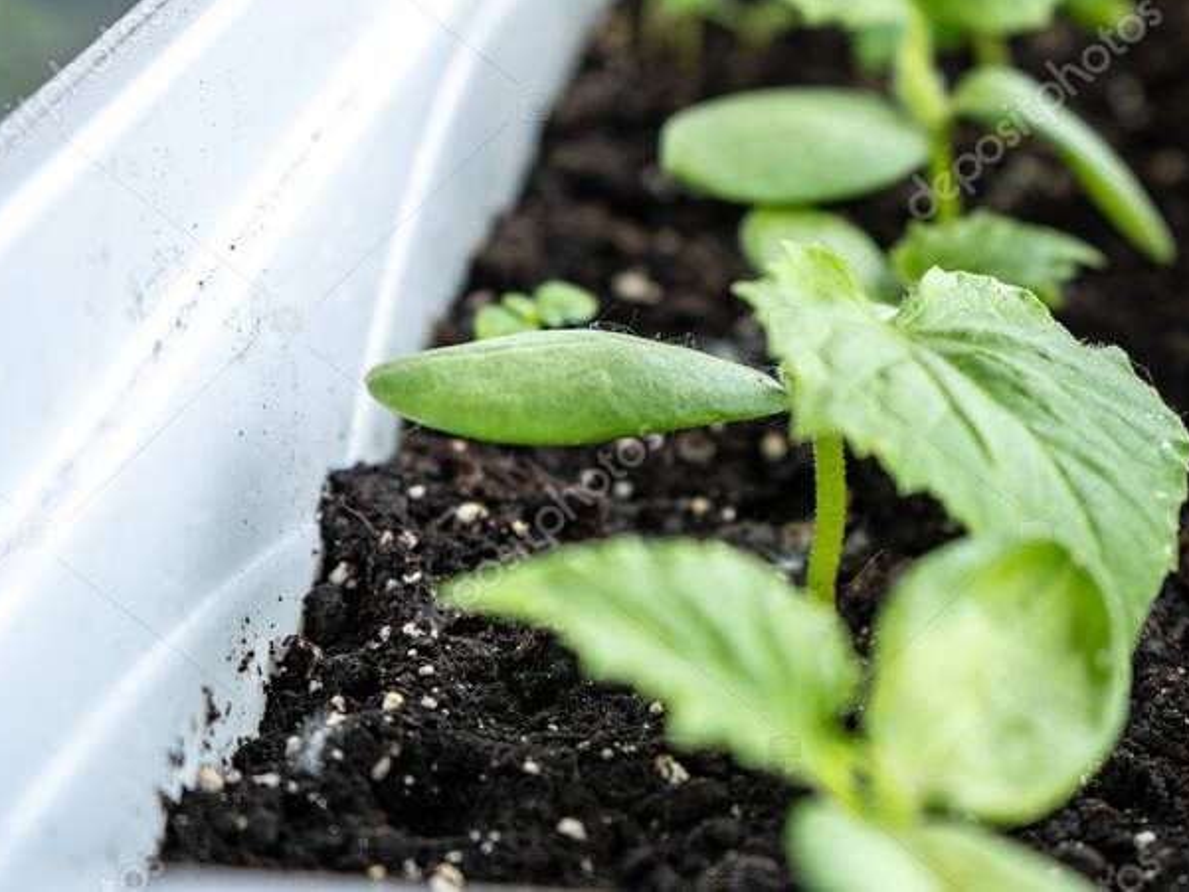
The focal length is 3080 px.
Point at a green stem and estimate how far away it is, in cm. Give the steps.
Position in the image: (928, 111)
Opposite edges: (911, 22), (950, 218)
Size in the image = √((950 - 911)² + (218 - 22)²) = 200 px
Real size ≈ 2.9 cm
Distance = focal length × real size / size in the image = 3080 × 2.9 / 200 = 44.7 cm
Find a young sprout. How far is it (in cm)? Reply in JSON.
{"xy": [877, 402], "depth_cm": 31.9}
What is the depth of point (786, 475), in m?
0.408
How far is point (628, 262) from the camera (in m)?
0.457
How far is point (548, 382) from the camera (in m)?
0.340
